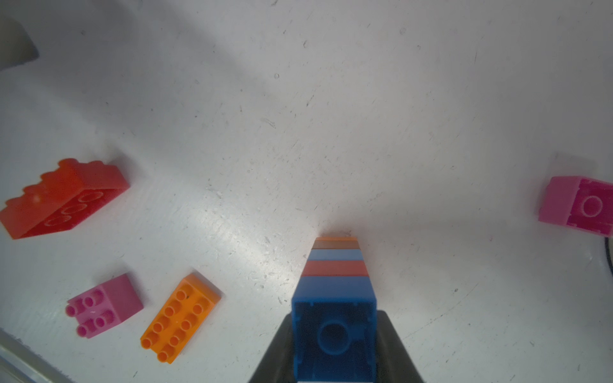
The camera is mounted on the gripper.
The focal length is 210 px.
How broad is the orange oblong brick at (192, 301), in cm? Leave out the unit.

2.9

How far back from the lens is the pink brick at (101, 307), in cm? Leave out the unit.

15.3

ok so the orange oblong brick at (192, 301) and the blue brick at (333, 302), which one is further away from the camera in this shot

orange oblong brick

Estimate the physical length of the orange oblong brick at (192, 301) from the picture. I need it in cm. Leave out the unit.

6.0

